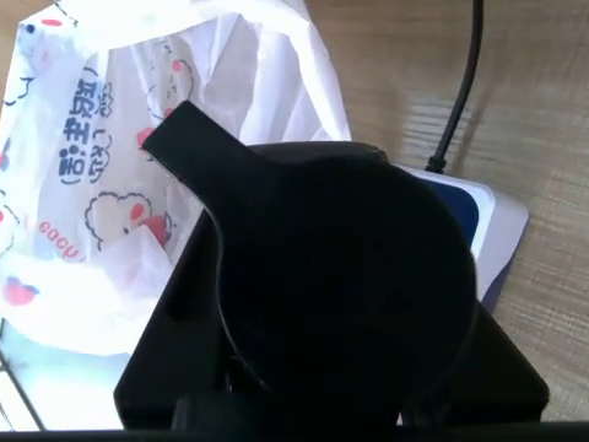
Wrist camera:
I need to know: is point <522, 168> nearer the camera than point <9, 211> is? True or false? True.
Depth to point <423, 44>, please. Approx. 24 centimetres.
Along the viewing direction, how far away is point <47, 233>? Approx. 36 centimetres.
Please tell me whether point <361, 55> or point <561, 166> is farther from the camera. Point <361, 55>.
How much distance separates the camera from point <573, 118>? Approx. 20 centimetres.
